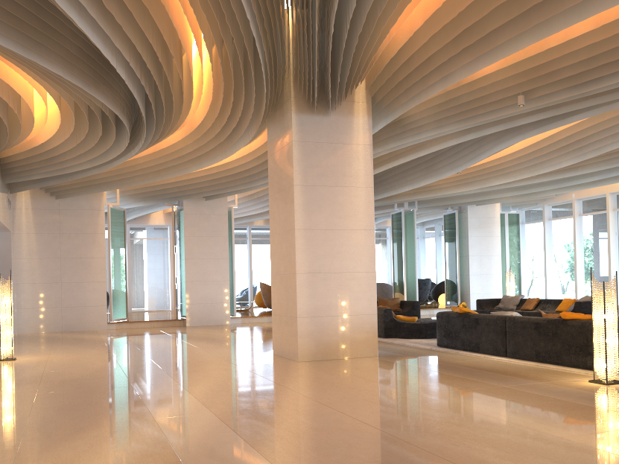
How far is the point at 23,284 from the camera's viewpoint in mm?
17158

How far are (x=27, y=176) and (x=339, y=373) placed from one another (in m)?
9.62

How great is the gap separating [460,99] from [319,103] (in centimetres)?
218

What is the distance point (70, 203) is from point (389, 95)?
438 inches

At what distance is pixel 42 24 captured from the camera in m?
6.93

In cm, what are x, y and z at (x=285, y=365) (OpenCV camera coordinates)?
(-32, 181, 888)

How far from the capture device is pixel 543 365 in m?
8.07

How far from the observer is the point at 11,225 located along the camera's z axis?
662 inches

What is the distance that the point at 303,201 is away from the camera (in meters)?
9.43

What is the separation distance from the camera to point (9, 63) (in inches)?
343

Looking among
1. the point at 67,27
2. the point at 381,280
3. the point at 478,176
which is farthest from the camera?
the point at 381,280

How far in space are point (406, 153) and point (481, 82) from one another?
3788 millimetres

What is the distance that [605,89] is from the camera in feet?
28.5

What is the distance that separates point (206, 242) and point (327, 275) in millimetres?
9652

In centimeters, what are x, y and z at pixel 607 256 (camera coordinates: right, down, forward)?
(877, 73, 1941)

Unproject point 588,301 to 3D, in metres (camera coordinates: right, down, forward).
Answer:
(5.81, 1.44, 13.65)

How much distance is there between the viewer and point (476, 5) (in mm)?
6936

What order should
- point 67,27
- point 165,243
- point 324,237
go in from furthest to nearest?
point 165,243
point 324,237
point 67,27

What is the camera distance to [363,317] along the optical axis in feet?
31.5

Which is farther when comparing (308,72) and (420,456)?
(308,72)

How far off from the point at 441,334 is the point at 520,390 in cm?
415

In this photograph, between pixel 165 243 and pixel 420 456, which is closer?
pixel 420 456

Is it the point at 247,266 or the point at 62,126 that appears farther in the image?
the point at 247,266
